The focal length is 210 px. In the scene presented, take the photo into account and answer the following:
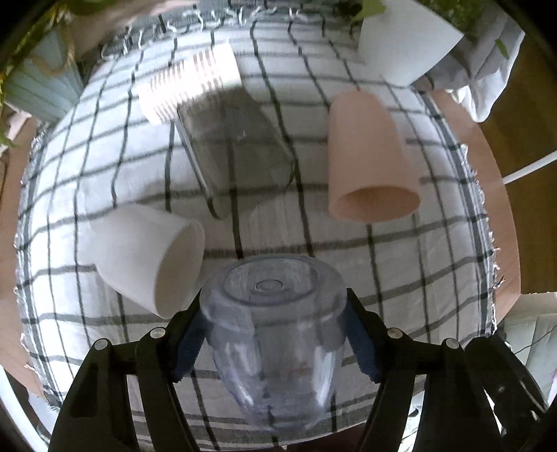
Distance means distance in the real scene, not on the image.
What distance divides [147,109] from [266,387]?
8.94 inches

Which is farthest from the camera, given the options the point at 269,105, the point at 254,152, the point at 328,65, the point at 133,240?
the point at 328,65

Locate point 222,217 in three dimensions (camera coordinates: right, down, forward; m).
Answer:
(-0.044, -0.015, 0.172)

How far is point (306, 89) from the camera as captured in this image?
8.17 inches

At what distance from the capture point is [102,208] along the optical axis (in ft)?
0.530

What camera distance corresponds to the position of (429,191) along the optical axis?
0.657 ft

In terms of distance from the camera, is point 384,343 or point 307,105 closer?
point 384,343

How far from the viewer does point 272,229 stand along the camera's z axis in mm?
175

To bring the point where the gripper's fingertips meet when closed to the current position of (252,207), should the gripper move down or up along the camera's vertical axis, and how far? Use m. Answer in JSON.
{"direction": "up", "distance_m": 0.059}

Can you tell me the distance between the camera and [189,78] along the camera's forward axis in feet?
0.442

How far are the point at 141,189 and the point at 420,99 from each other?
40.4 centimetres

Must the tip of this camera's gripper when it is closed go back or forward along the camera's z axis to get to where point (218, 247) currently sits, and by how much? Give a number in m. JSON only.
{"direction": "forward", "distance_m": 0.038}

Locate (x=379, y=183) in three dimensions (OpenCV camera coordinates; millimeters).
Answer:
(63, -32, 116)

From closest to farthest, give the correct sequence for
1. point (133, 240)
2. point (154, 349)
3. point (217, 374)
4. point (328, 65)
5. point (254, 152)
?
point (154, 349) → point (133, 240) → point (254, 152) → point (217, 374) → point (328, 65)

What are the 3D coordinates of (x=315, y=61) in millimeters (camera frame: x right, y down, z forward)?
(56, -243, 221)

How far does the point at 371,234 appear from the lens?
18.3cm

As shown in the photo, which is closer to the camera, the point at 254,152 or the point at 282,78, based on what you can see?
the point at 254,152

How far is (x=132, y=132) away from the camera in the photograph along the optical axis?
7.01 inches

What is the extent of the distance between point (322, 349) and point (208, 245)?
12.0 centimetres

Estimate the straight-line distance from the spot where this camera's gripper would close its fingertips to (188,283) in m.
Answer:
0.069

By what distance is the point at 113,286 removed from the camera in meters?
0.112

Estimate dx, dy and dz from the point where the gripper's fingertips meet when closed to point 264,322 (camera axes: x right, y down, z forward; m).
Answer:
(-0.004, 0.000, -0.050)

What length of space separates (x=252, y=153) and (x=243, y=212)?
5.9 centimetres

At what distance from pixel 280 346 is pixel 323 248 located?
0.110m

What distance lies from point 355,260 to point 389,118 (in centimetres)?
12.9

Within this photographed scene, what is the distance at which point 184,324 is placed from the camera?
83mm

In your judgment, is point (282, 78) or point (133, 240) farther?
point (282, 78)
